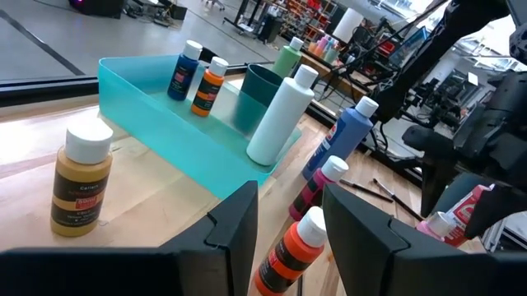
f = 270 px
Suppose the tall white bottle at (293, 97) and the ochre bottle at (83, 156) traded spots. Would the tall white bottle at (293, 97) then be nearer the camera than the ochre bottle at (83, 156)?
yes
If this image were shown on a transparent display and viewed from its front, is the white cap at (88, 134) to the left or right of the small orange bottle at (212, 79)?
left
If the camera were level and pointing due south, would the white cap at (88, 134) be toward the east or west?
east
Suppose the photo fades out column by column, beginning on the right. Is the ochre bottle at (83, 156) gone before the middle of the picture?
no
Which side edge of the image does the ochre bottle at (83, 156) manage to be nearer to than the tall white bottle at (293, 97), left or right?
left
A rangefinder aimed at the small orange bottle at (212, 79) accidentally measured the ochre bottle at (83, 156) instead. Is the resulting reading for the small orange bottle at (212, 79) too high or too low?
too low
